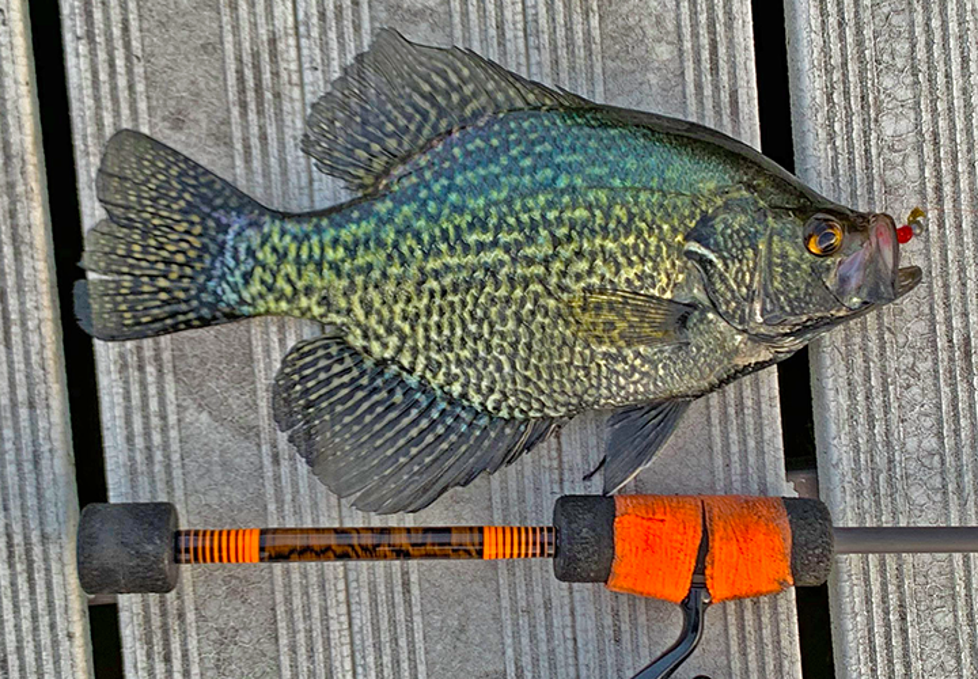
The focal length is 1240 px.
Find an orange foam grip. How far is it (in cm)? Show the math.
Pixel: (679, 539)
Opposite edges: (614, 545), (791, 546)
Span in pixels = √((791 − 614)² + (546 − 545)²) = 177 px
Actual span ≈ 6.1 cm
Distance from the camera = focal length × actual span ÷ span in pixels = 1240 × 6.1 ÷ 177 = 42.7 cm
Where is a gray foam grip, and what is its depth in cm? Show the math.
Pixel: (127, 547)
Opposite edges: (78, 554), (173, 541)
Span in pixels = √((173 − 78)² + (554 − 541)²) = 96 px
Actual span ≈ 3.2 cm
Distance from the camera = focal length × actual span ÷ span in pixels = 1240 × 3.2 ÷ 96 = 41.3 cm
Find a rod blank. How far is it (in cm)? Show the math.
Pixel: (364, 542)
Opposite edges: (174, 547), (554, 539)
Span in pixels = √((554 − 174)² + (547 − 539)²) = 380 px
Actual span ≈ 13.0 cm
Distance from the camera = focal length × actual span ÷ span in pixels = 1240 × 13.0 ÷ 380 = 42.4 cm
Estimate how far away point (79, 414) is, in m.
0.478
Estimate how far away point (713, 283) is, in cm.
42.5
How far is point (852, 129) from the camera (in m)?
0.484
